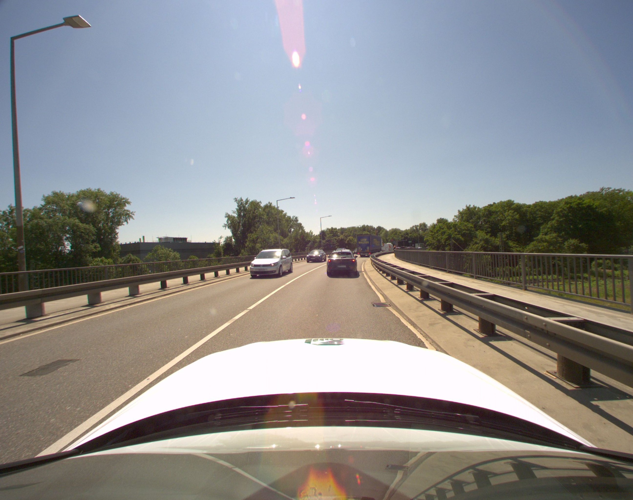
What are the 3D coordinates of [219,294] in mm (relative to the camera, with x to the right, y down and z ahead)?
(-3603, 1609, 8452)

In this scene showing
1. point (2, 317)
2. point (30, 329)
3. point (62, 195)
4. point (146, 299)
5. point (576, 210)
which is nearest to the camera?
point (30, 329)

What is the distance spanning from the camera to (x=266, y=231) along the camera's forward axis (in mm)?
78165

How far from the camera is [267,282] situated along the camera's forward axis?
11.2 m

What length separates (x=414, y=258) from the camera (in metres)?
17.4

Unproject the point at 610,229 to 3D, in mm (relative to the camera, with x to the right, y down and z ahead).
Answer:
(81228, -5359, 66364)

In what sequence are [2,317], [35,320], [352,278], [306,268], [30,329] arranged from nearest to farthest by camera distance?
[30,329] < [35,320] < [2,317] < [352,278] < [306,268]

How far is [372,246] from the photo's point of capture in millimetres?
42929

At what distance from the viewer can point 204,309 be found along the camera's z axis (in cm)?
634

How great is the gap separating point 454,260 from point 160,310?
11.0 m

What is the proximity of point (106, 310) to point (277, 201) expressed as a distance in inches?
1109

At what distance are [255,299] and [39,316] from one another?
16.0ft

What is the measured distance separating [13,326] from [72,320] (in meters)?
0.85

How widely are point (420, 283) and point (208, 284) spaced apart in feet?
30.7

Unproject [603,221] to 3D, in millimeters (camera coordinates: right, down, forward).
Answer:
(80382, -7611, 67465)

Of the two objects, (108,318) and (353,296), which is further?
(353,296)

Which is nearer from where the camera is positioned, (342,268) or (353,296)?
(353,296)

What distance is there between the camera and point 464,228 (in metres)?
79.0

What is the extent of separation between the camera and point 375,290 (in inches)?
328

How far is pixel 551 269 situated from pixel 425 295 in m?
2.84

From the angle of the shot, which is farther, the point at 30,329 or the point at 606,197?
the point at 606,197

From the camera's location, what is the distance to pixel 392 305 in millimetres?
6323

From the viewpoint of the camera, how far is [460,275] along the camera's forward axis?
9.97m
